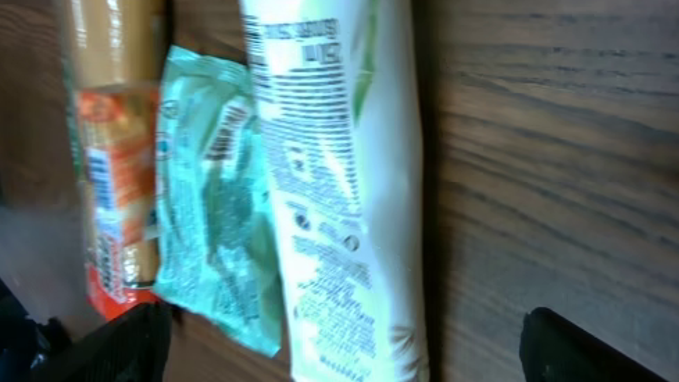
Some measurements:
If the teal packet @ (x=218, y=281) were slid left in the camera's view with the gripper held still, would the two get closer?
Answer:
no
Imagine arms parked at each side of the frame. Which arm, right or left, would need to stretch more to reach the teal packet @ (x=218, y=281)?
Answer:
right
